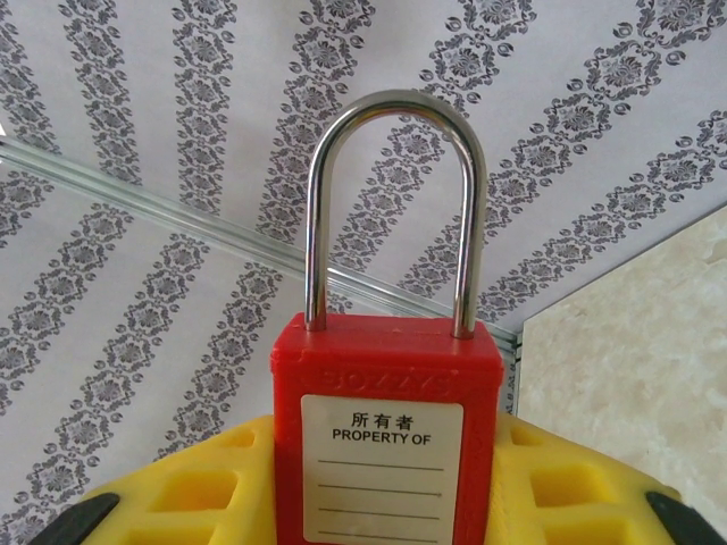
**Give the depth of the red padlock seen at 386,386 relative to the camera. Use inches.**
2.8in.

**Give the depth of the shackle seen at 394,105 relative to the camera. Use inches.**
3.0in.

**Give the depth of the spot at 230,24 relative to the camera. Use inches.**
18.6in.

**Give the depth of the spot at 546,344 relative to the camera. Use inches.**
28.4in.

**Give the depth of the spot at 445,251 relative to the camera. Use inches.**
27.8in.

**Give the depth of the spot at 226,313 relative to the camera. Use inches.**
29.1in.

